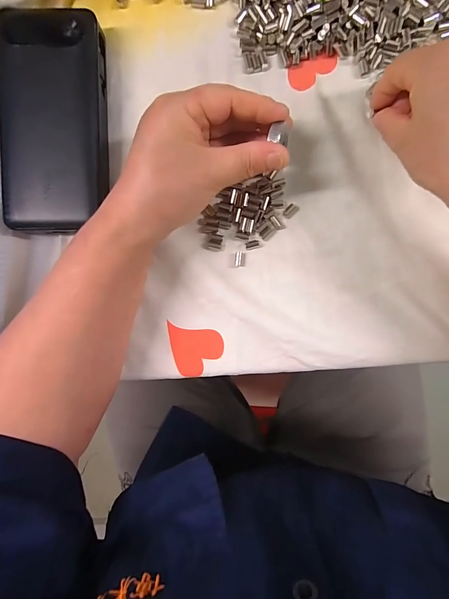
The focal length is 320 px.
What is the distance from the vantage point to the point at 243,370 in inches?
10.07

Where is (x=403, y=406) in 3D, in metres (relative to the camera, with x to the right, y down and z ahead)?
(0.218, 0.130, 0.392)

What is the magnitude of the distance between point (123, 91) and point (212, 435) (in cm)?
38.3

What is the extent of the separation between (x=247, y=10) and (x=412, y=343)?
0.284 m

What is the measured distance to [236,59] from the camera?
0.241 meters

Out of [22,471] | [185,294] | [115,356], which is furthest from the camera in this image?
[185,294]

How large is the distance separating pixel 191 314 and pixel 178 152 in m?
0.118

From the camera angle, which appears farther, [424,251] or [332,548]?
[424,251]

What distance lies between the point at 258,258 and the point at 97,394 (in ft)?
0.507

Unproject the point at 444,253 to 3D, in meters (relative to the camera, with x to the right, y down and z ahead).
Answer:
(0.165, -0.035, 0.241)

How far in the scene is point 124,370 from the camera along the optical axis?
0.252 m

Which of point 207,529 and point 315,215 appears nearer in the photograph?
point 207,529

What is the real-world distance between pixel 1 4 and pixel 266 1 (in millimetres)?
187

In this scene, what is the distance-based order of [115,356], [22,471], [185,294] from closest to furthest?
[22,471] < [115,356] < [185,294]

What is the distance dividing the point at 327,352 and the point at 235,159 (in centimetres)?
15.7

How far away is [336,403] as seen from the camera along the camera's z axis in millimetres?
417

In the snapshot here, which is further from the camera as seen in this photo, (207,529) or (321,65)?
(321,65)

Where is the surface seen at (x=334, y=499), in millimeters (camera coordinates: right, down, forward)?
(79, 143, 230)

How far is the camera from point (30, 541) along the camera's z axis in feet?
0.549

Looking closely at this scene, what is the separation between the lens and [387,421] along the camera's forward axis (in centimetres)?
39.1

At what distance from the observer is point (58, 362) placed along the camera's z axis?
0.196 meters

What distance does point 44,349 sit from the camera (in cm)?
19.3

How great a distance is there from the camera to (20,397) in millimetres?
191
